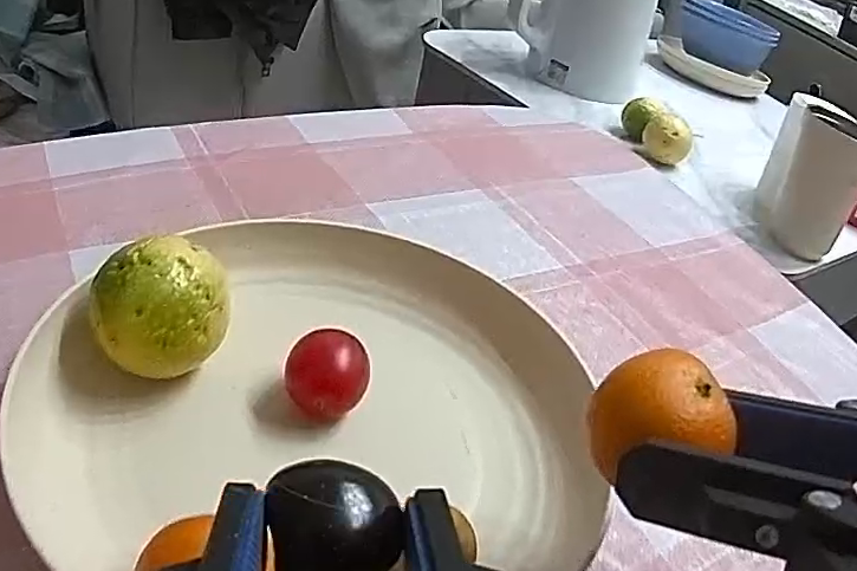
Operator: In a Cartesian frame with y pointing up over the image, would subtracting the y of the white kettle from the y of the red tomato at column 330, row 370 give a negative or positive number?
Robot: negative
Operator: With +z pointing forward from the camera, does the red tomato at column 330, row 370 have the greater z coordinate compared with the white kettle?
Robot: no
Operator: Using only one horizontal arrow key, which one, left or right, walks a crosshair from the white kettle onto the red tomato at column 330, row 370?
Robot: left
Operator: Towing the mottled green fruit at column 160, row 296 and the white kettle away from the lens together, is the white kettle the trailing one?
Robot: no
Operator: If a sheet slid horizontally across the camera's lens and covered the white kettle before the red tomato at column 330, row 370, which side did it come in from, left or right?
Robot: right
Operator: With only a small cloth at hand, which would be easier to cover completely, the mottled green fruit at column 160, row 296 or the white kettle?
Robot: the mottled green fruit
